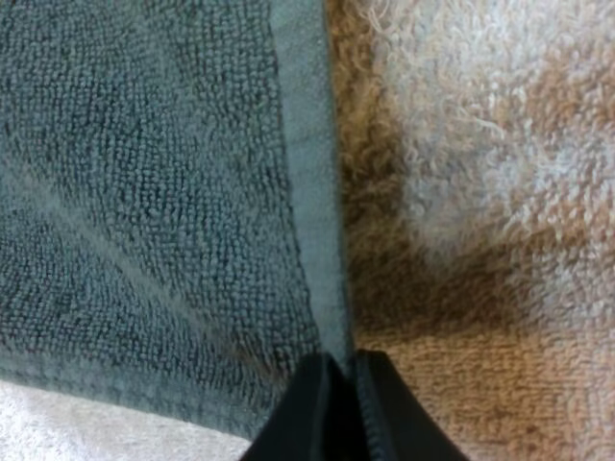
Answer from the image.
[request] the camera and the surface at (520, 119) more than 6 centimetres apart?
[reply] yes
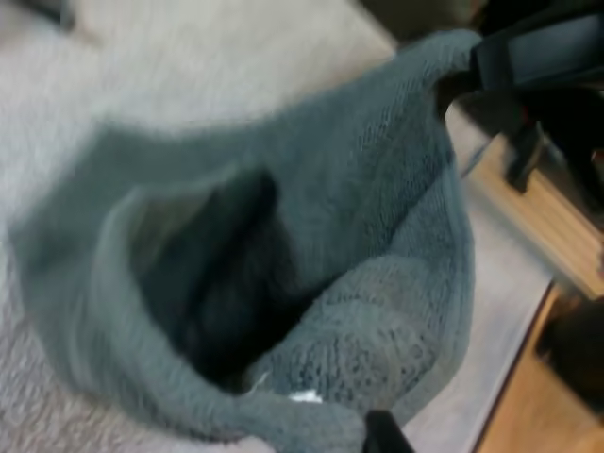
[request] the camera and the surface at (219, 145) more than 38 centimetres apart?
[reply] no
